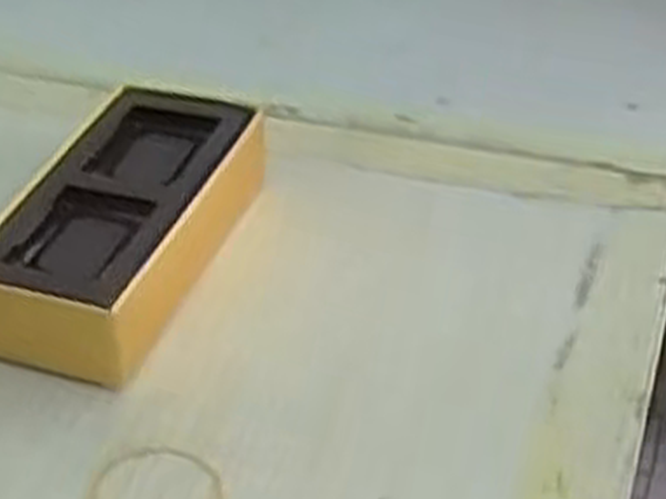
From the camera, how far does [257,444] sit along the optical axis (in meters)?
0.34

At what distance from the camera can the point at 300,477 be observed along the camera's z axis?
13.26 inches

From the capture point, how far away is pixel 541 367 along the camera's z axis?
36.8 cm

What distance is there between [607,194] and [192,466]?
0.595 feet

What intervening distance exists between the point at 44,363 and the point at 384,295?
109mm

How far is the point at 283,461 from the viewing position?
0.34 metres

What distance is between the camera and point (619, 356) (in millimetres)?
370

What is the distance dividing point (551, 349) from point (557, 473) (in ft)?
0.17

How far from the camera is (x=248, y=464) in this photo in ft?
1.11

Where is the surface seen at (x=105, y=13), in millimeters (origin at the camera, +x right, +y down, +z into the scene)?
(-122, -127, 656)

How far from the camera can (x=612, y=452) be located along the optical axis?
1.121ft

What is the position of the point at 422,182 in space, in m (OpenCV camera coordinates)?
(0.031, -0.024, 0.439)

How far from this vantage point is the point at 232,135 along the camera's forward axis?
408 mm

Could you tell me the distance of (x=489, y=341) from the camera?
0.38 metres

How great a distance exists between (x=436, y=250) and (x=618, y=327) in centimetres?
6.5

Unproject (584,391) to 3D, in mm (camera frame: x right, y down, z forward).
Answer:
(71, 41, 360)

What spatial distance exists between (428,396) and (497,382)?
2.1 cm

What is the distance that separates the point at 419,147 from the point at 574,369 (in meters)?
0.12
